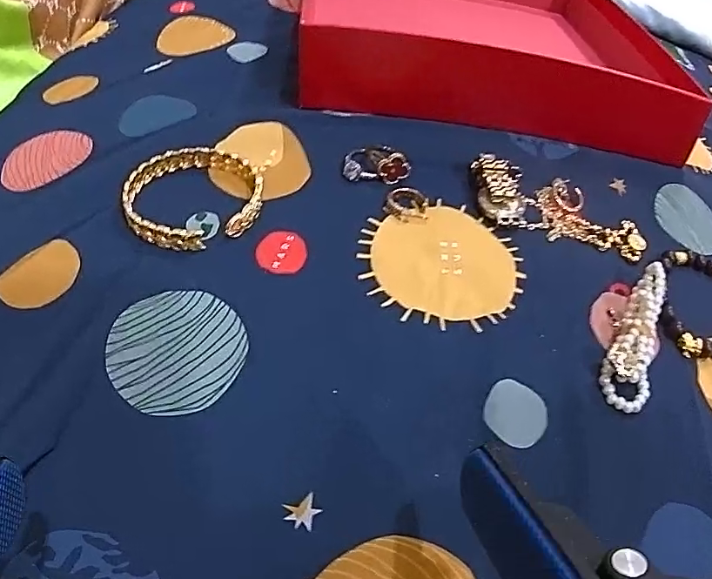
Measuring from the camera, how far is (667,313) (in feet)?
0.677

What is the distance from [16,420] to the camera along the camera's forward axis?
0.464 ft

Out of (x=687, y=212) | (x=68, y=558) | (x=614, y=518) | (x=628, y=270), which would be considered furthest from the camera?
(x=687, y=212)

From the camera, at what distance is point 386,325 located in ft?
0.617

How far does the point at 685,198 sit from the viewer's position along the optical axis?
26.5 cm

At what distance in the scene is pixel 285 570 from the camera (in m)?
0.130

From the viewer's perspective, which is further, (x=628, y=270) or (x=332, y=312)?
(x=628, y=270)

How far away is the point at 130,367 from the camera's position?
161 millimetres

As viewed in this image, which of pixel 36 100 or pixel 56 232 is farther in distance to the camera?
pixel 36 100

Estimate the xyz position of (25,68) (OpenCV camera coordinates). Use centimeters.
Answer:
(-21.6, -15.5, 29.0)

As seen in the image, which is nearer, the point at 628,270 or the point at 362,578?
the point at 362,578

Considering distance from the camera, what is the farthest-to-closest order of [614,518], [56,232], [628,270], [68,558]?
1. [628,270]
2. [56,232]
3. [614,518]
4. [68,558]

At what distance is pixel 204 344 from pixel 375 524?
80mm

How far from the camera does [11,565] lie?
11.3cm

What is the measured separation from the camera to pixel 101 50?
309 millimetres

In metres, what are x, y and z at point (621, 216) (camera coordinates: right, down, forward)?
(0.138, -0.036, 0.248)

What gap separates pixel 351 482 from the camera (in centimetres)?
14.9

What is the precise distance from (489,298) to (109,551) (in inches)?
6.21

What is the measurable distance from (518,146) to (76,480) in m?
0.248

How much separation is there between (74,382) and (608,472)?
7.16 inches

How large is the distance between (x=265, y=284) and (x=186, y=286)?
0.029m

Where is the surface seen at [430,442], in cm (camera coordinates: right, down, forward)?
(2.4, 4.7, 16.1)

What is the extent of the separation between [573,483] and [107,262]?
0.606 feet
